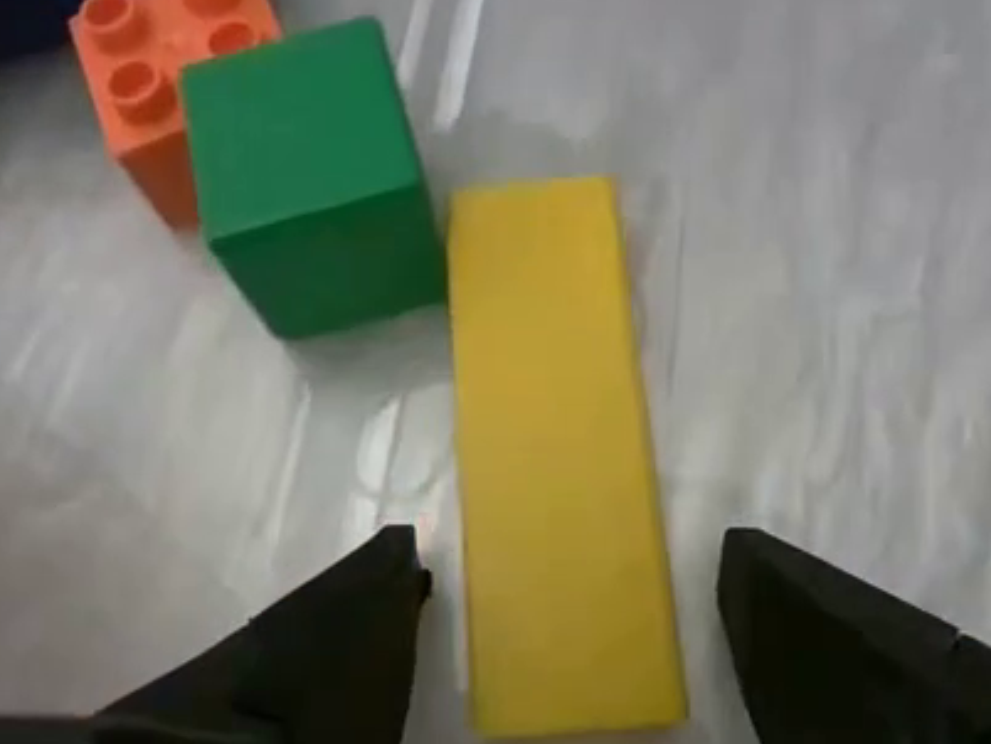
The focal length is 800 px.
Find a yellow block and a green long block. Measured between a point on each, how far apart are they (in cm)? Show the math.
Yellow block: pixel (575, 659), depth ≈ 9.8 cm
Green long block: pixel (316, 218), depth ≈ 10.4 cm
Gap in the image plane ≈ 6.5 cm
Depth gap = 10.4 − 9.8 = 0.6 cm
Distance = √(gap in the image plane² + depth gap²) = √(6.5² + 0.6²) = 6.5 cm
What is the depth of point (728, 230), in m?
0.130
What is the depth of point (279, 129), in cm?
10.8
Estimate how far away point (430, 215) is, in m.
0.111
